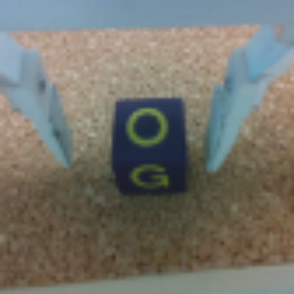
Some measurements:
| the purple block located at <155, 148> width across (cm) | 3.2 |
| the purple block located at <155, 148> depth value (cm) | 16.7 |
